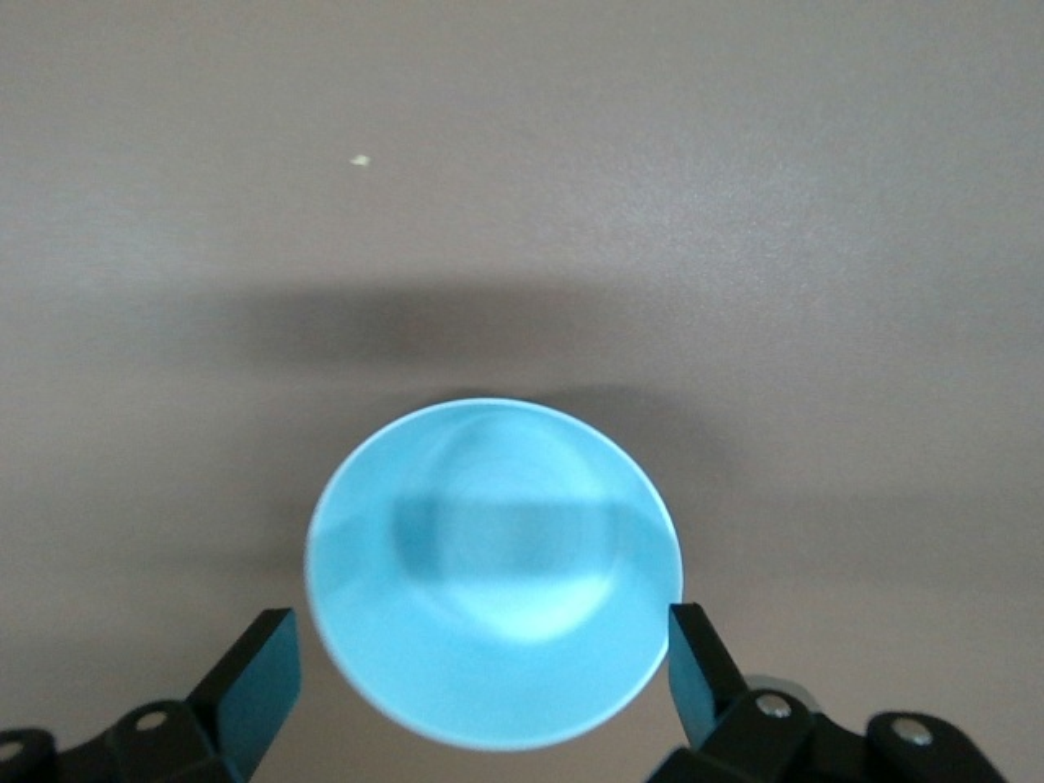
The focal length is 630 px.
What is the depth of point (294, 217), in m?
0.22
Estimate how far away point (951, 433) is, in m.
0.21
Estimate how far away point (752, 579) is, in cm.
23.0
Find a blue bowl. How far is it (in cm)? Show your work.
Location: (495, 558)
Edges: (442, 741), (541, 406)
Apparent span = sqrt((541 - 442)^2 + (741 - 406)^2) = 349 px
Actual span: about 12.0 cm
Distance = focal length * actual span / apparent span = 630 * 12.0 / 349 = 21.7 cm
